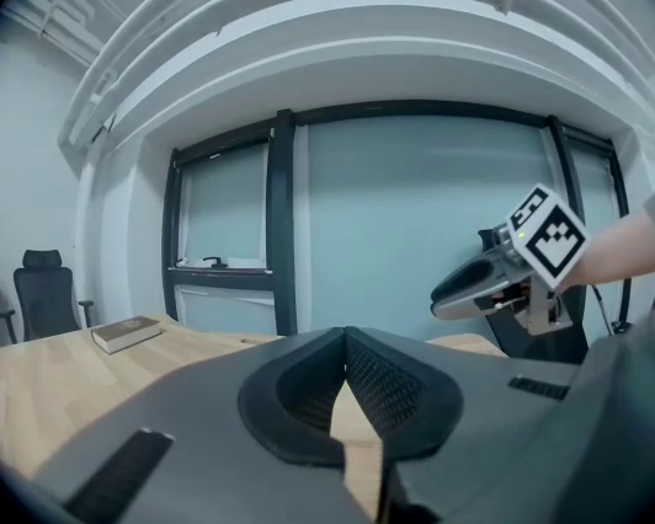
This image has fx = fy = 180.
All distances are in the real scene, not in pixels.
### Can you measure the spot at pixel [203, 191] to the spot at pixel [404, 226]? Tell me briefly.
~49.7 inches

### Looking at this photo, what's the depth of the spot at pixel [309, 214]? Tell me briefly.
About 36.2 inches.

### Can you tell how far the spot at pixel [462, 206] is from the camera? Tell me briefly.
28.8 inches or so.

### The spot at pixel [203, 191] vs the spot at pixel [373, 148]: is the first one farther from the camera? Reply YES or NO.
YES.

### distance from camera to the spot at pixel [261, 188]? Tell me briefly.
That's 38.0 inches.

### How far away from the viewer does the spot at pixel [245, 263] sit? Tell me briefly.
Roughly 40.3 inches.

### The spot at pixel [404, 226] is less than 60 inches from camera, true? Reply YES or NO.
YES.

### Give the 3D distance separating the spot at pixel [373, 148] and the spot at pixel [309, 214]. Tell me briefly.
Around 18.7 inches, point to point.

